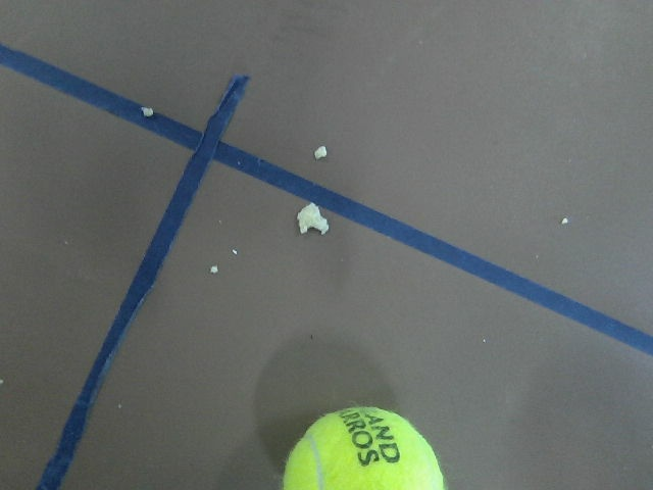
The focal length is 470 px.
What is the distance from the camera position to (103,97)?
0.745 ft

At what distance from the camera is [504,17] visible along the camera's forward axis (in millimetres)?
252

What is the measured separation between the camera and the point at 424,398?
0.808ft

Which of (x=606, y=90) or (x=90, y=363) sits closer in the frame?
(x=90, y=363)

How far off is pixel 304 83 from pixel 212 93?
4.6 cm

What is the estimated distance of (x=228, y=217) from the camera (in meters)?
0.235

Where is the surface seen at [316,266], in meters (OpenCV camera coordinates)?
(-0.005, 0.010, 0.240)

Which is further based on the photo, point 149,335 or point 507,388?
point 507,388

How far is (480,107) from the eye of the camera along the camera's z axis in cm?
25.0

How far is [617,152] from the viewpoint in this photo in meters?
0.259

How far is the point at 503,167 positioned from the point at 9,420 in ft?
0.902

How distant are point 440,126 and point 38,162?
0.653ft

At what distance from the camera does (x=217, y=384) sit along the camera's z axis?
234 millimetres

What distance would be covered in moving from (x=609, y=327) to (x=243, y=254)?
0.660 ft

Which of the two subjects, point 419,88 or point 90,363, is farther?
point 419,88

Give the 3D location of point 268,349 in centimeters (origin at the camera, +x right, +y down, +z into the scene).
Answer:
(-2.9, 5.1, 23.7)

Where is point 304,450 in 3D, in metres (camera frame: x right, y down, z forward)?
(-0.009, 0.084, 0.195)

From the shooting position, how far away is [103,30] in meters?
0.228

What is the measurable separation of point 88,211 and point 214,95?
8.3cm

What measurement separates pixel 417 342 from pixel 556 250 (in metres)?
0.091

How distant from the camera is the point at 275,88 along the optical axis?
0.238 m
